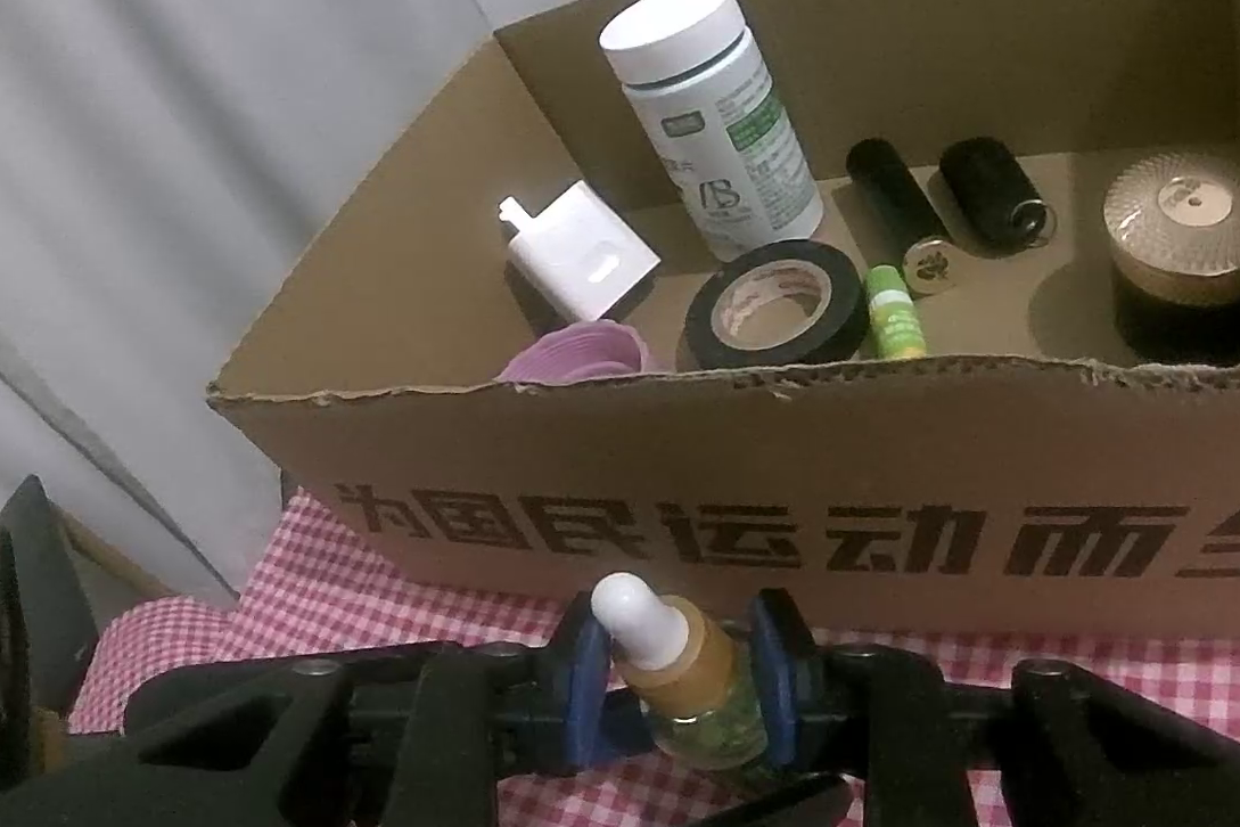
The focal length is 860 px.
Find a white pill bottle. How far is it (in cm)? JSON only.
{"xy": [684, 56], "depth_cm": 26.5}
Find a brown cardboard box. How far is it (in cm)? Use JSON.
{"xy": [1019, 477], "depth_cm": 14.3}
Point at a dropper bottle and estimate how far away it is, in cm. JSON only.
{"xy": [684, 668], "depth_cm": 12.2}
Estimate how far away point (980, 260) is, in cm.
28.4
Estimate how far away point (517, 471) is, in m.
0.193
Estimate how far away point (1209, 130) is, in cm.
26.6
